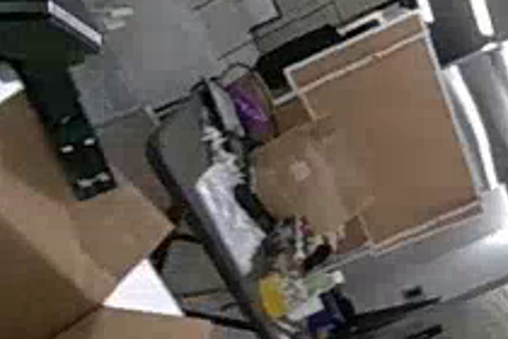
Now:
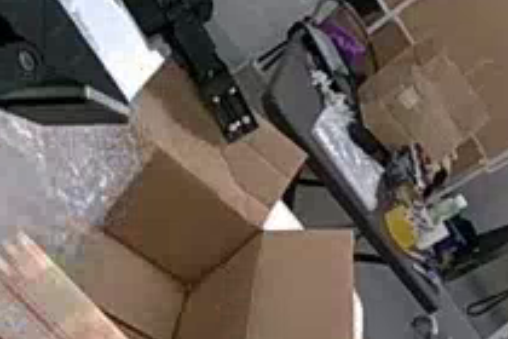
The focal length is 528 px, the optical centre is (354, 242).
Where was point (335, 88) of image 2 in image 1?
[226, 147]
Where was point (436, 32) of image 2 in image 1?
[334, 112]
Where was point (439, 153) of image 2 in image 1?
[323, 228]
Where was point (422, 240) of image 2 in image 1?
[294, 312]
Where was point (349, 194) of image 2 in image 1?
[224, 256]
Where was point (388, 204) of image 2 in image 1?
[264, 271]
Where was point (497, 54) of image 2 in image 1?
[391, 146]
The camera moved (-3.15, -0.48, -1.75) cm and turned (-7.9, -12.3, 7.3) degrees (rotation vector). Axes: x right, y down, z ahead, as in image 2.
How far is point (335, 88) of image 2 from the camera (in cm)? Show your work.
Same point in image 1: (226, 147)
Lens distortion: small
Corrected for the turn = (226, 147) rotated by (7.9, 12.3, -7.3) degrees = (324, 84)
Shift in x = 324 − 335 = -11 px
Pixels from centre = 324 − 354 = -30 px
Depth = (focal length × move right − pixels from centre × move ahead) ÷ shift = (528 × (-3.15) − (-30) × (-1.75)) ÷ (-11) = (-1663.2 − 52.5) ÷ (-11) = -1715.7 ÷ (-11) = 156.0 cm
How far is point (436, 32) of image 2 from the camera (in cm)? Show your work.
Same point in image 1: (334, 112)
Lens distortion: small
Corrected for the turn = (334, 112) rotated by (7.9, 12.3, -7.3) degrees = (428, 26)
Shift in x = 428 − 436 = -8 px, too small to triangulate
Estimated depth ≈ 323.0 cm
